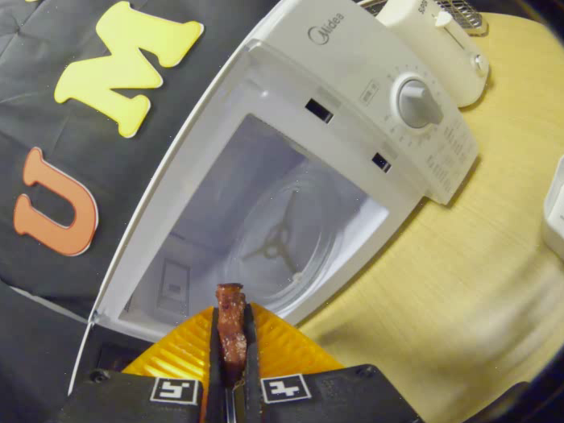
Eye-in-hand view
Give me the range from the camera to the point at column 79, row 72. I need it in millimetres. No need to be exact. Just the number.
405
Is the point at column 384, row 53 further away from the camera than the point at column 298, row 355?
yes
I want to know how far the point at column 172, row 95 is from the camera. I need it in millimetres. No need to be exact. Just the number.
501
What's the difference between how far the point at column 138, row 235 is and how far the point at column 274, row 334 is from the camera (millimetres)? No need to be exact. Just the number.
49
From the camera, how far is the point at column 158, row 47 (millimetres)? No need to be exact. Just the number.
440
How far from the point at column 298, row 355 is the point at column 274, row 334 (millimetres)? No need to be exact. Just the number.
20
